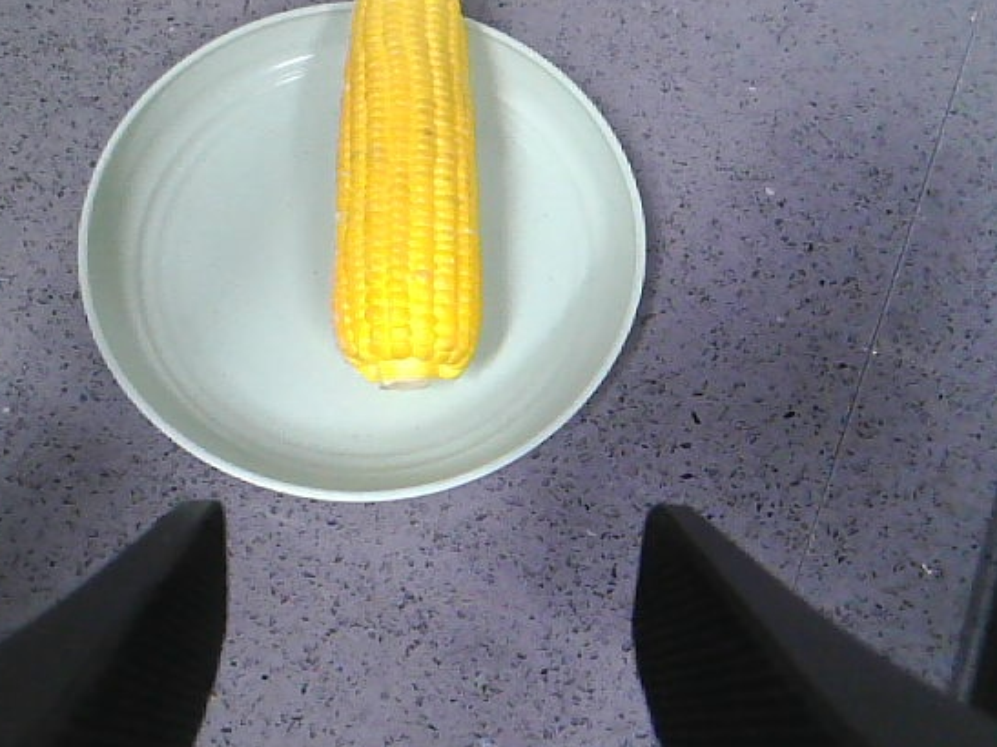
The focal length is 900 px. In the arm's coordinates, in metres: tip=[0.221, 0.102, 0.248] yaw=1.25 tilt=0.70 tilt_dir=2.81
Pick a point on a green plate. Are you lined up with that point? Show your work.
Green plate: at (206, 234)
Going straight down, the gripper lands at: (423, 616)
Offset right in the picture ≈ -0.081 m
Offset up in the picture ≈ 0.132 m
Picture right, in the arm's axes = (cos(yaw), sin(yaw)) = (cos(1.25), sin(1.25)) = (0.315, 0.949)
Picture up, in the arm's axes = (-sin(yaw), cos(yaw)) = (-0.949, 0.315)
Move = offset right × picture right + offset up × picture up = -0.081 × (0.315, 0.949) + 0.132 × (-0.949, 0.315) = (-0.151, -0.035) m
New position = tip + move = (0.221, 0.102) + (-0.151, -0.035) = (0.070, 0.067) m
Distance to move = √((-0.151)² + (-0.035)²) = 0.155 m
Lined up (within 0.02 m)? 0.155 ≥ 0.02, so no
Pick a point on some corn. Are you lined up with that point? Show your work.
Corn: at (409, 206)
Going straight down, the gripper lands at: (423, 616)
Offset right in the picture ≈ -0.007 m
Offset up in the picture ≈ 0.120 m
Picture right, in the arm's axes = (cos(yaw), sin(yaw)) = (cos(1.25), sin(1.25)) = (0.315, 0.949)
Picture up, in the arm's axes = (-sin(yaw), cos(yaw)) = (-0.949, 0.315)
Move = offset right × picture right + offset up × picture up = -0.007 × (0.315, 0.949) + 0.120 × (-0.949, 0.315) = (-0.116, 0.031) m
New position = tip + move = (0.221, 0.102) + (-0.116, 0.031) = (0.105, 0.133) m
Distance to move = √((-0.116)² + 0.031²) = 0.120 m
Lined up (within 0.02 m)? 0.120 ≥ 0.02, so no
